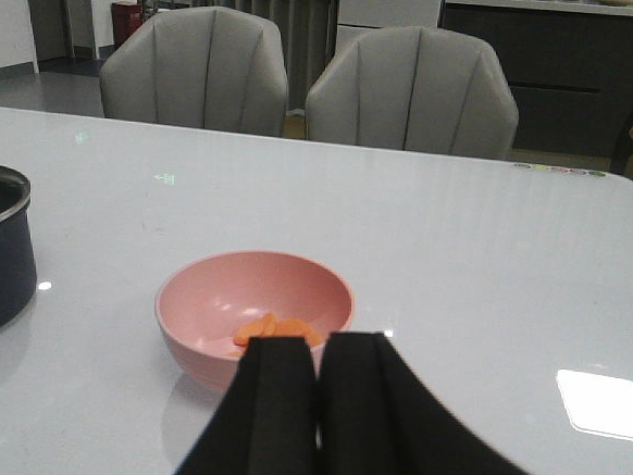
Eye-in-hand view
1. What is the distance between the camera and point (337, 339)?
It's roughly 0.115 meters from the lens.
2. Between point (348, 437) and point (314, 227), how much farther out is the latter?
I'd say 0.528 meters.
3. What's the depth of point (400, 111) in this frame?
Close to 1.319 meters.
4. Of point (350, 78) and point (405, 307), which is a longer way from the camera?
Point (350, 78) lies farther out.
5. what is distance of point (372, 42) to the camera
1.289 meters or so.
6. How far from point (348, 437) is point (314, 227)?
Somewhere around 0.530 meters.
